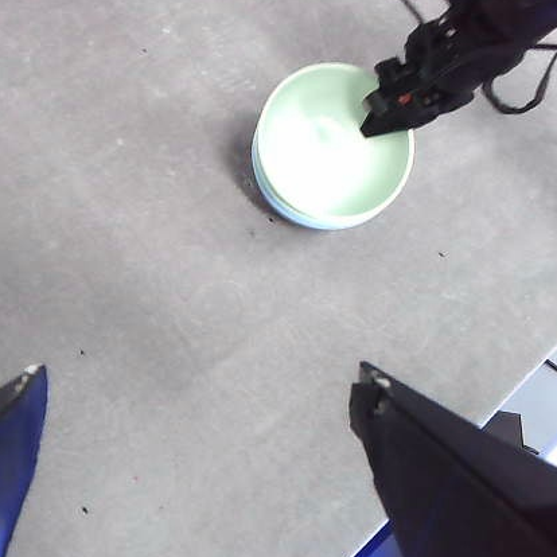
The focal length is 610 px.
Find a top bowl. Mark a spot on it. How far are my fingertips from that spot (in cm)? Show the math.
Where the fingertips would meet: at (205, 408), depth ≈ 12.3 cm
Top bowl: at (330, 176), depth ≈ 58.6 cm
Ahead = object depth - fingertip depth = 58.6 - 12.3 = 46.3 cm
Right of the fingertips ≈ 12.3 cm
Down from the fingertips ≈ -11.1 cm
Distance = √(ahead² + right² + down²) = √(46.3² + 12.3² + (-11.1)²) = 49.2 cm
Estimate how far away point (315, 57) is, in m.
0.695
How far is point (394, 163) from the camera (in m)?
0.562
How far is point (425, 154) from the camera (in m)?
0.647
